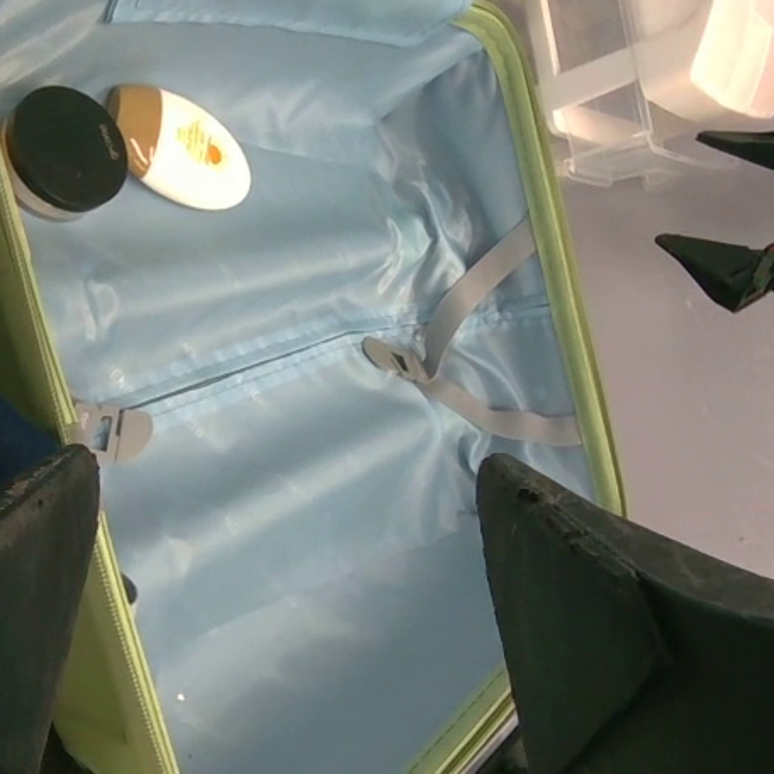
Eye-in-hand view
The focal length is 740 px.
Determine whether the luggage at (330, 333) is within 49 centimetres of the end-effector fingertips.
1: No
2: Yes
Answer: 2
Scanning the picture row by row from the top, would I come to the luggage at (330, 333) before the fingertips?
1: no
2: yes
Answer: 2
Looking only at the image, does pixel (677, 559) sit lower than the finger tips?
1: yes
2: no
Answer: 1
